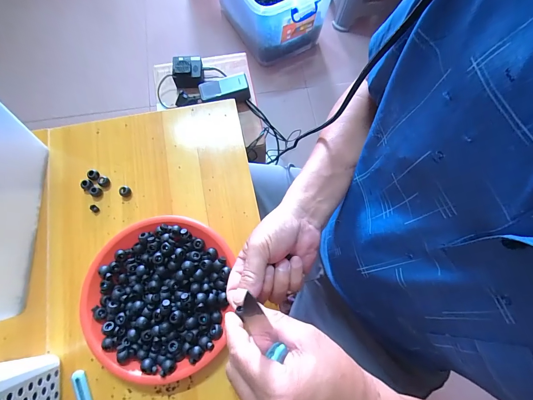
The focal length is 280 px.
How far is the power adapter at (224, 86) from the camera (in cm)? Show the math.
Endpoints: (200, 96), (249, 85)
True span ~ 13.4 cm
Apparent span = sqrt((249 - 200)**2 + (96 - 85)**2) = 50 px
Distance from the camera = focal length * true span / apparent span = 280 * 13.4 / 50 = 75.0 cm
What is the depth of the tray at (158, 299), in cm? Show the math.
Endpoints: (158, 216), (156, 385)
True span ~ 21.8 cm
Apparent span = sqrt((158 - 156)**2 + (385 - 216)**2) = 169 px
Distance from the camera = focal length * true span / apparent span = 280 * 21.8 / 169 = 36.1 cm
